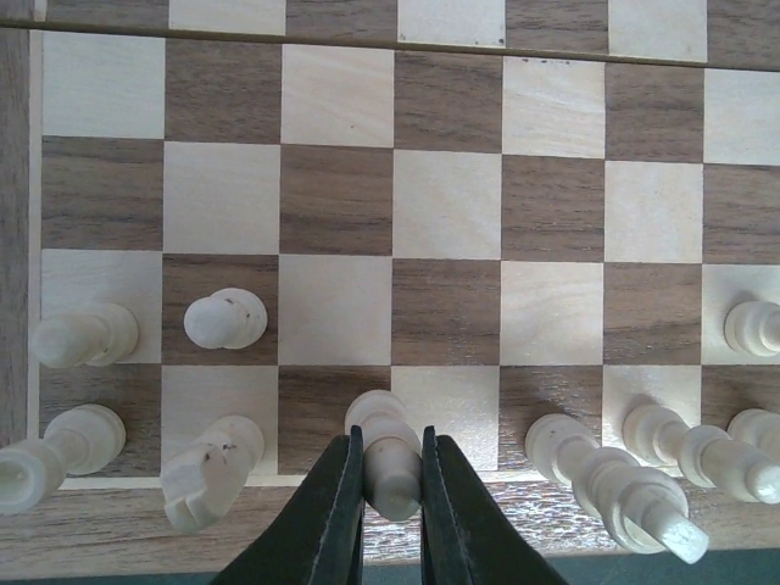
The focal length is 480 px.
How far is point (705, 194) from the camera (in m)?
0.139
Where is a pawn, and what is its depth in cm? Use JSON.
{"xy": [228, 319], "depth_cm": 10.4}
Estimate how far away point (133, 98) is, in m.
0.125
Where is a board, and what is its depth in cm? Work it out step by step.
Pixel: (500, 240)
Opposite edges: (29, 303), (722, 337)
Size in the image = √((722 − 29)² + (337 − 303)²) = 694 px
Physical size ≈ 19.3 cm
Depth = focal length × physical size ÷ size in the image = 480 × 19.3 ÷ 694 = 13.3 cm
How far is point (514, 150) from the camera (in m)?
0.134
